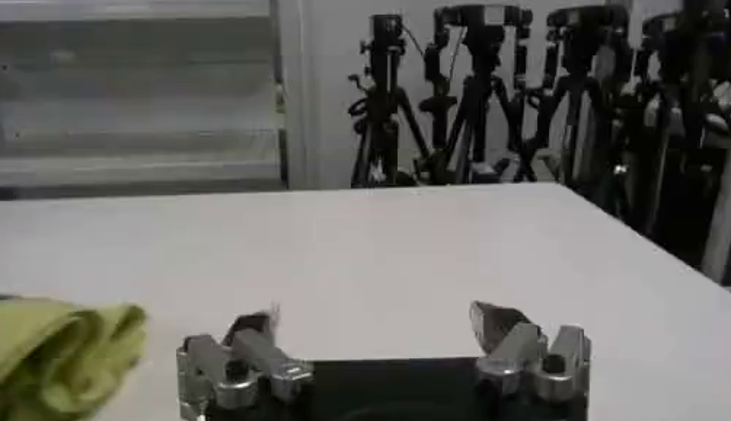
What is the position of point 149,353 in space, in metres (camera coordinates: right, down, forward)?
(-0.165, 0.109, 0.366)

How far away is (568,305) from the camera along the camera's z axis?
1.370 feet

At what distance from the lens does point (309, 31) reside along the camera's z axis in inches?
62.46

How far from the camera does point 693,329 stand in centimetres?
37.7

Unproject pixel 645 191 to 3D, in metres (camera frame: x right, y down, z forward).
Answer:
(0.778, -0.052, 1.326)

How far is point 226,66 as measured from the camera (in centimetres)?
144.5

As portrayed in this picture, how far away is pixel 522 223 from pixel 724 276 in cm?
126.1

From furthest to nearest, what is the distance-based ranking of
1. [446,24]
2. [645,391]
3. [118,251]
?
1. [446,24]
2. [118,251]
3. [645,391]

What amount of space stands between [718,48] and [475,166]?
2.135ft

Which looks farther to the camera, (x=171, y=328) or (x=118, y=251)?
(x=118, y=251)

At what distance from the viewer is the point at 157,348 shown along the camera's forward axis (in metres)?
0.370

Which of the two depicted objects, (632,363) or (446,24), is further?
(446,24)

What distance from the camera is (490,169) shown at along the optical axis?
1393 mm

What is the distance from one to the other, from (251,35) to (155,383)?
1276mm

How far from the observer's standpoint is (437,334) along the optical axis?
0.382 m

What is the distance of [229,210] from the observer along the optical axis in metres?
0.671

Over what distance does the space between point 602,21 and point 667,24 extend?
0.811ft

